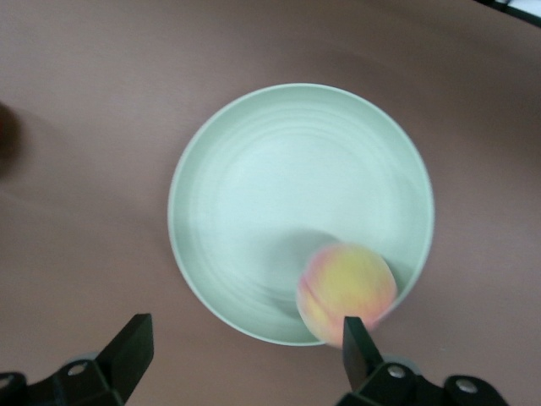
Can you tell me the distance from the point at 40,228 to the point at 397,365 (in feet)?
1.109

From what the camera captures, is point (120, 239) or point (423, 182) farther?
point (120, 239)

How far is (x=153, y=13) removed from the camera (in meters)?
0.301

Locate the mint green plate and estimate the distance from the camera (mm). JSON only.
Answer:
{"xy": [270, 194], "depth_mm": 303}

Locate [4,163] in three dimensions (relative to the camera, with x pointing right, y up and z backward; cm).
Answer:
(-25.7, 3.9, -31.1)

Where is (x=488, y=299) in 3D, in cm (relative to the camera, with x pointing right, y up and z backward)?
(20.5, -9.1, -30.8)

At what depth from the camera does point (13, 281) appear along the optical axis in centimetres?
31.6

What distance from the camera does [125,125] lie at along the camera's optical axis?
30.6 cm

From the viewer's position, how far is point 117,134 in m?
0.307

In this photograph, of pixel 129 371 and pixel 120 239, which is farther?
pixel 120 239

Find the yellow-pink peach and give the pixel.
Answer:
[347,292]

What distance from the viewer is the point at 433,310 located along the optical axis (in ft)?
1.017

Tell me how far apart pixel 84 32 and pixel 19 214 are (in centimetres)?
18.4

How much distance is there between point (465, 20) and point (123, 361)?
1.207ft

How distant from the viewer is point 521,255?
0.306 meters

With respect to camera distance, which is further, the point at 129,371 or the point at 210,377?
the point at 210,377

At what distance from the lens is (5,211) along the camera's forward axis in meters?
0.313

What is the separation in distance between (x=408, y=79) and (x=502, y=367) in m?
0.289

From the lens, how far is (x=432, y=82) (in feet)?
0.983
